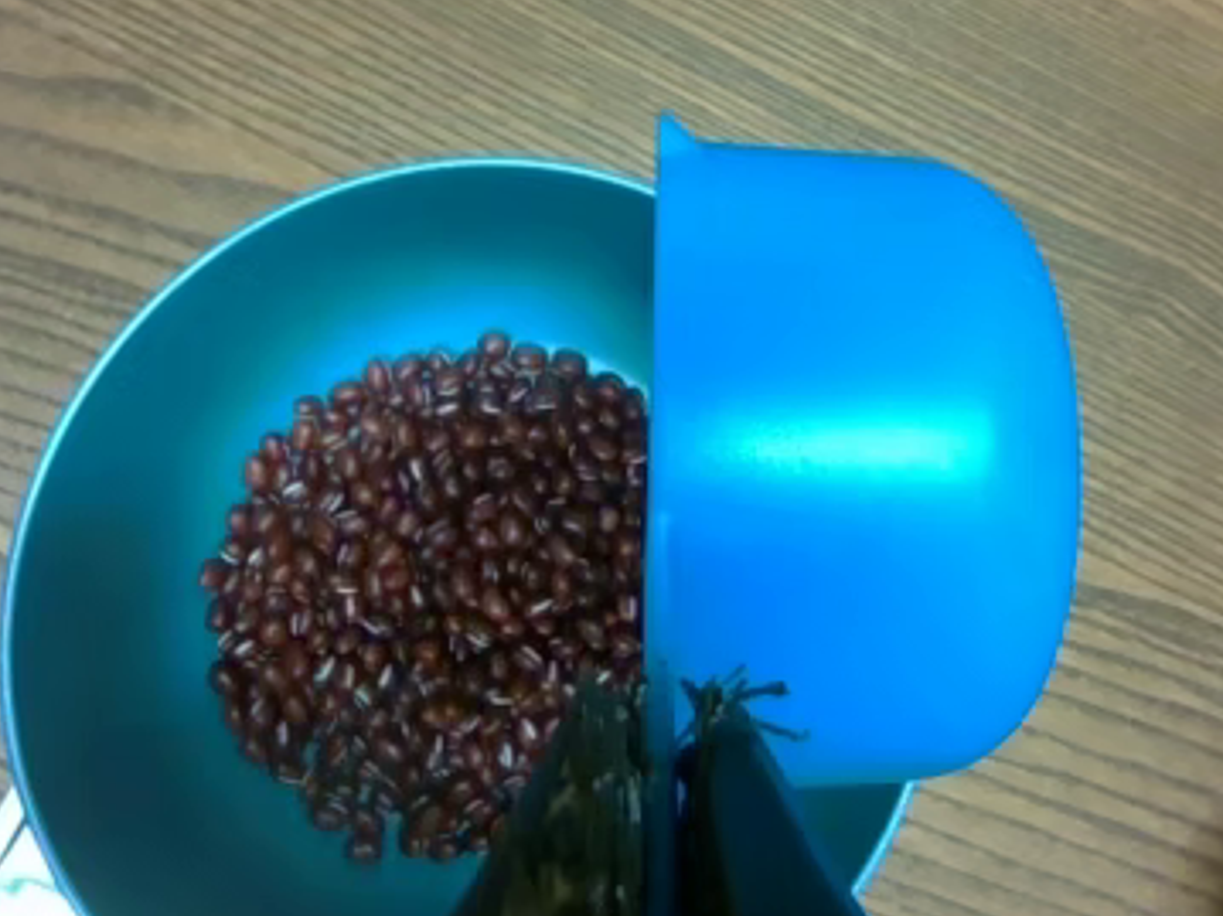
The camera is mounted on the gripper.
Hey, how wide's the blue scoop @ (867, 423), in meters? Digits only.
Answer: 0.042
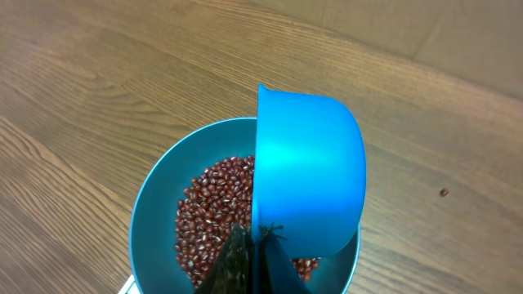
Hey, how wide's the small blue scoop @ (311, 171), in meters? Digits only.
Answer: 0.042
